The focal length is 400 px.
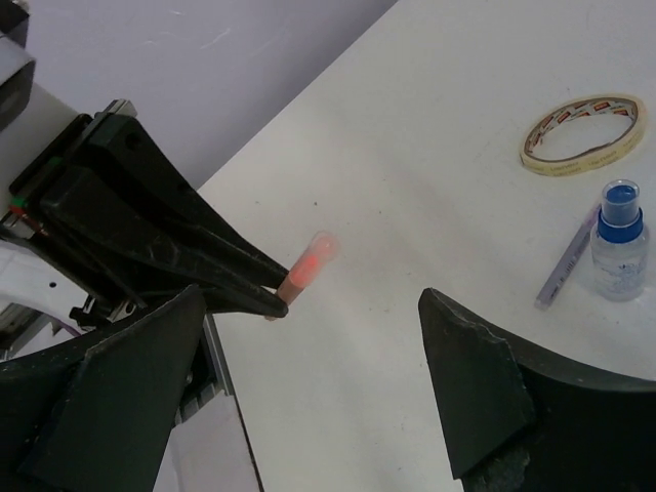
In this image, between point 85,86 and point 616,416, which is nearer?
point 616,416

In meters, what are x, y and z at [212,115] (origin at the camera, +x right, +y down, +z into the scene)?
(-0.207, -0.245, 0.717)

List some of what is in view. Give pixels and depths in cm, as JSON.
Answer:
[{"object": "pen", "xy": [309, 264], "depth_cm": 18.2}]

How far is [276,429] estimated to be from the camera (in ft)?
1.375

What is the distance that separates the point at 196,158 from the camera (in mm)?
754

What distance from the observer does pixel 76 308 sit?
1.424 feet

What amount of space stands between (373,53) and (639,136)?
1.363 ft

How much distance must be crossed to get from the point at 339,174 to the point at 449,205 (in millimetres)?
174

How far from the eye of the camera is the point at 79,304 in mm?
437

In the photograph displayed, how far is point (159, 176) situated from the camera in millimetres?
190

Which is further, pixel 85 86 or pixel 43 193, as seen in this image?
pixel 85 86

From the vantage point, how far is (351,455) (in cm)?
36.5

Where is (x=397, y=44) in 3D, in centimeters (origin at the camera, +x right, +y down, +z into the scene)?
(10.7, -32.2, 61.9)

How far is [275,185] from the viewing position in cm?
62.0

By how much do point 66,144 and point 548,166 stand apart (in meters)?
0.382

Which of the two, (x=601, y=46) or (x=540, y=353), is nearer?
(x=540, y=353)

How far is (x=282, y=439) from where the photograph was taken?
0.410 m

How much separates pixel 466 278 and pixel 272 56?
0.532 meters
